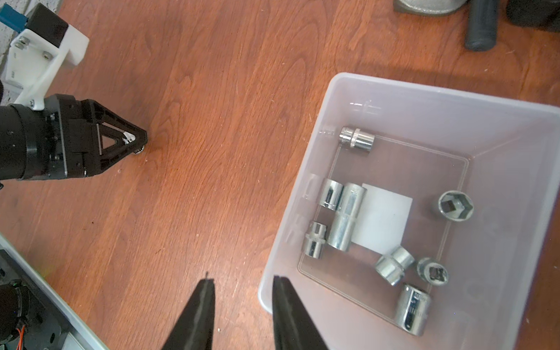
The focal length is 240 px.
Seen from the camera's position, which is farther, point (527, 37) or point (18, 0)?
point (18, 0)

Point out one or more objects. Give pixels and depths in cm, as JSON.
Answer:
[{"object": "storage box", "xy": [332, 95], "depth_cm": 15.9}]

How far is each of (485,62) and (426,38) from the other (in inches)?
1.78

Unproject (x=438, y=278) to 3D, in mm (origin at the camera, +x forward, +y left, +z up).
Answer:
(181, -103, -63)

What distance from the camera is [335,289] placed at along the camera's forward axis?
20.6cm

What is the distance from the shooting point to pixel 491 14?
0.656 ft

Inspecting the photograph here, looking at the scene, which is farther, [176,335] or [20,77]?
[20,77]

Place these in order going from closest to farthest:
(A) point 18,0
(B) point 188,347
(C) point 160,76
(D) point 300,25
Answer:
(B) point 188,347 → (D) point 300,25 → (C) point 160,76 → (A) point 18,0

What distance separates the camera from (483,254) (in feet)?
0.52

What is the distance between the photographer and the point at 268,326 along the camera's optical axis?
21.4 centimetres

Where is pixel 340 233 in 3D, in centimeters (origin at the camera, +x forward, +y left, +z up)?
(19.9, -4.5, -4.2)

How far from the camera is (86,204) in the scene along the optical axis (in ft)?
0.97

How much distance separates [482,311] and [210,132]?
24.4 centimetres

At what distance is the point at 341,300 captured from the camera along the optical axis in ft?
0.66

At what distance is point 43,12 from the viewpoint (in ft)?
0.58

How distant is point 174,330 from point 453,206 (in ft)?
0.61

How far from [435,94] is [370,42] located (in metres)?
0.11

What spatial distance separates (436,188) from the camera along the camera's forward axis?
0.656ft
